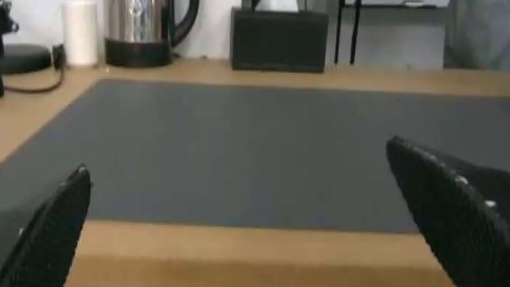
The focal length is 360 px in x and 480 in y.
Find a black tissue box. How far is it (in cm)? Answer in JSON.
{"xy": [269, 40], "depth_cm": 74.9}
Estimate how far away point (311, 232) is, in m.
0.253
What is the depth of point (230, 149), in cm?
38.0
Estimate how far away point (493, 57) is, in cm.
101.6
